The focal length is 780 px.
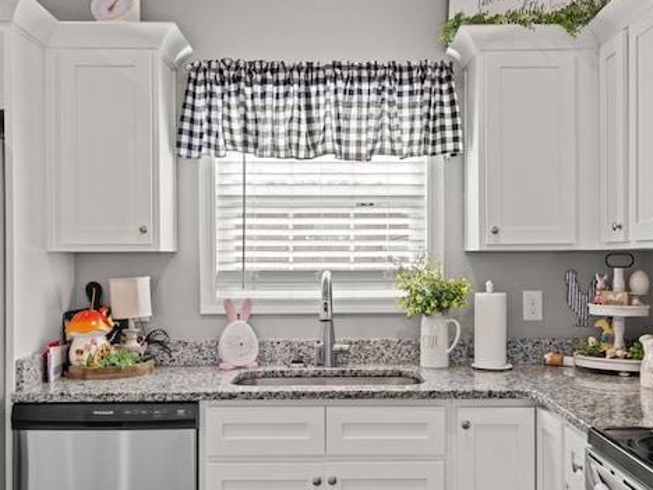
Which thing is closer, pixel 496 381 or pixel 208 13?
pixel 496 381

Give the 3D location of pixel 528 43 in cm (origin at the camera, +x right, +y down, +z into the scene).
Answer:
(79, -79, 306)

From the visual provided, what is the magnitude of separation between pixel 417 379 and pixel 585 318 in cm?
84

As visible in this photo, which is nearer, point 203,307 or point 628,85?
point 628,85

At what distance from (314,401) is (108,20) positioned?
169 cm

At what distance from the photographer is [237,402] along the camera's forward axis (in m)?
2.75

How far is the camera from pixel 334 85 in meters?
3.34

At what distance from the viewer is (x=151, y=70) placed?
3090 mm

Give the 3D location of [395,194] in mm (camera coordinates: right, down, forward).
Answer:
(307, -223, 3461)

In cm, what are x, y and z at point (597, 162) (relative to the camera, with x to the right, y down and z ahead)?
(106, -32, 304)

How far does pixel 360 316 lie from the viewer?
3.41 meters

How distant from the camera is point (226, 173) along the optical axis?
3.47m

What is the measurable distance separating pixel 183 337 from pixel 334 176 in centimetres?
96

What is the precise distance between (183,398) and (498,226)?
1371mm

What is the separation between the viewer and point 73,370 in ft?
9.97

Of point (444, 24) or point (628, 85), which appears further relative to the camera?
point (444, 24)

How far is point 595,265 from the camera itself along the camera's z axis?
3.37 meters

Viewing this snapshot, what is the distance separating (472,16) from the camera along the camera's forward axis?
10.8ft

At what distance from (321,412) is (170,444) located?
1.75 feet

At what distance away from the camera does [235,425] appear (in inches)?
108

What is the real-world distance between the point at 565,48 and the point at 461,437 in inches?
61.3
